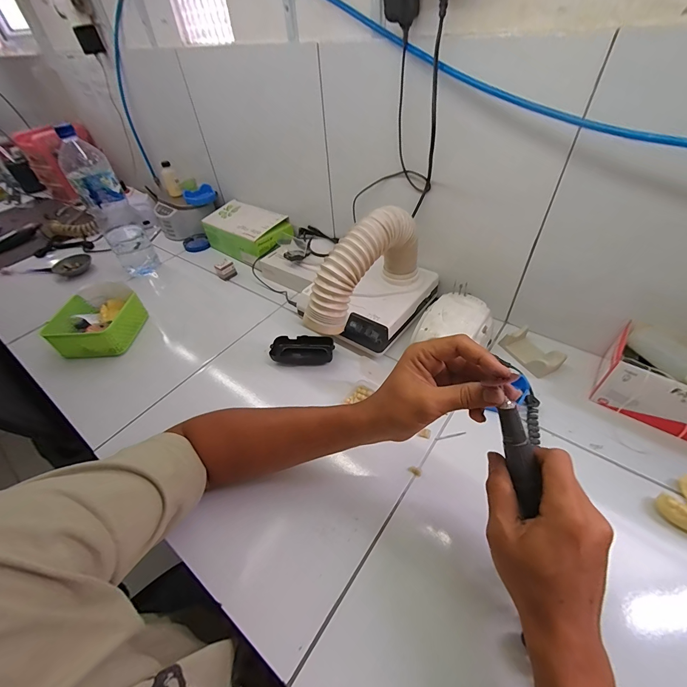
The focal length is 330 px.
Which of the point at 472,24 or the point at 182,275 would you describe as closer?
the point at 472,24

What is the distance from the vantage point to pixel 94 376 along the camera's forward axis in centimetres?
70.5

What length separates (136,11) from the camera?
0.766 metres

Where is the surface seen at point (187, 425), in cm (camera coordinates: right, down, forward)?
(-19.1, 10.0, 40.2)

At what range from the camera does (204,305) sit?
1.018 m

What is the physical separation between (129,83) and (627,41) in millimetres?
1132

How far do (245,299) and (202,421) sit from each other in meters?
0.725

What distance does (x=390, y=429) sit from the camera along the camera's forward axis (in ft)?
1.080

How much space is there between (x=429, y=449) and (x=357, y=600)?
0.644ft

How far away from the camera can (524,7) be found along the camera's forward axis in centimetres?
37.6

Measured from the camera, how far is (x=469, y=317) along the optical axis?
1.698ft

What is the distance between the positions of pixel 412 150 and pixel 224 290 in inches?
27.27

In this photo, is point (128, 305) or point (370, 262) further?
point (128, 305)

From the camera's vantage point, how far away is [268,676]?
1.293 ft

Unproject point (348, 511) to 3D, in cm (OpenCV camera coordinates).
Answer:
(0.7, 20.7, 40.3)

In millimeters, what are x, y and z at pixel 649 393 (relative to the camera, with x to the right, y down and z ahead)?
(391, 64, 420)

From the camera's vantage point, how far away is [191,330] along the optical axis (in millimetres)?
1037

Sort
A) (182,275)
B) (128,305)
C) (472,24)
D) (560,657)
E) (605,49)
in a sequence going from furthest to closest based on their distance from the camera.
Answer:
1. (182,275)
2. (128,305)
3. (472,24)
4. (605,49)
5. (560,657)

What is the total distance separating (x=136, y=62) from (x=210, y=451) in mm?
1109

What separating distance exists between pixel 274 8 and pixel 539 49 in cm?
42.3

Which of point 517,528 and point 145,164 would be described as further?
point 145,164

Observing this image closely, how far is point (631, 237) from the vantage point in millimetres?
473

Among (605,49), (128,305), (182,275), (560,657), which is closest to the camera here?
(560,657)
